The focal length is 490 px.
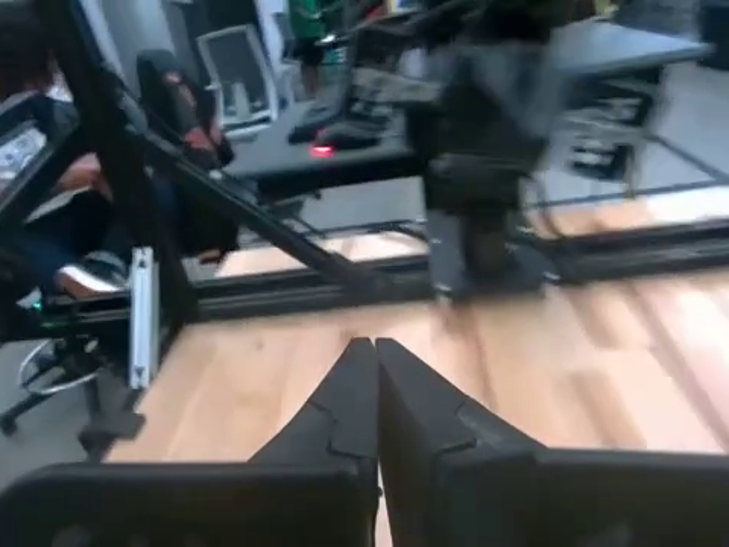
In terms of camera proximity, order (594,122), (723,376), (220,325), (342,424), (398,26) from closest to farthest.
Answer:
(342,424)
(398,26)
(594,122)
(723,376)
(220,325)

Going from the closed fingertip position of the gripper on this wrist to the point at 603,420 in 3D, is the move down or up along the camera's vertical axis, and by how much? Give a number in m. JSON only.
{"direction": "down", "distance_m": 0.089}

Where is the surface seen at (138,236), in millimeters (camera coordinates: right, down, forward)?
(-248, -41, 523)

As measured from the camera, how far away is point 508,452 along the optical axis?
59mm

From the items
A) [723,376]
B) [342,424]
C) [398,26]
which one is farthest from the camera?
[723,376]

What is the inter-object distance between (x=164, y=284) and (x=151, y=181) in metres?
0.12

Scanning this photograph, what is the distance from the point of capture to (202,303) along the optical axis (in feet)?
1.94

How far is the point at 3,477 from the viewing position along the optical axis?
58.60 inches

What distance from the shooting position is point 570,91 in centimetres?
28.7

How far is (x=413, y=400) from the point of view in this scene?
0.08 meters

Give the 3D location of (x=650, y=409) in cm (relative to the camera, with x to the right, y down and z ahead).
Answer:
(21.0, 10.0, 37.6)

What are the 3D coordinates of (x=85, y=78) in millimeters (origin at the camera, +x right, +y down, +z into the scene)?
(-262, -184, 442)

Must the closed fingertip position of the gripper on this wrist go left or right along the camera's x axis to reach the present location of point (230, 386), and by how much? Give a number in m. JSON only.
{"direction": "left", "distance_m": 0.134}

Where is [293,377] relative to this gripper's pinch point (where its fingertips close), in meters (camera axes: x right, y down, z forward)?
(-0.071, 0.081, 0.360)

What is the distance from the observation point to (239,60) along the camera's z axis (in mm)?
3495

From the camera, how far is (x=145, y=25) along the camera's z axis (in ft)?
12.72

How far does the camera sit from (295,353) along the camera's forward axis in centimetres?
50.3

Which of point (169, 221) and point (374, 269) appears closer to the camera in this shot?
point (169, 221)

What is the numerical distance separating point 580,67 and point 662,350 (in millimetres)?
506

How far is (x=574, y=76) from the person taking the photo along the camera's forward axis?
283 millimetres

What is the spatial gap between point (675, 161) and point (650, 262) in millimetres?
2861

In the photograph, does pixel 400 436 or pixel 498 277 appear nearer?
pixel 400 436

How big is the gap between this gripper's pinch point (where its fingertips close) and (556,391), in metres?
0.34

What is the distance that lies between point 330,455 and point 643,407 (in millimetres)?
391

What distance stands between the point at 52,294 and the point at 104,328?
12.7 cm

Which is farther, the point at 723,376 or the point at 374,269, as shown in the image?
the point at 374,269

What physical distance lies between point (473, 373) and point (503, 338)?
0.06 m
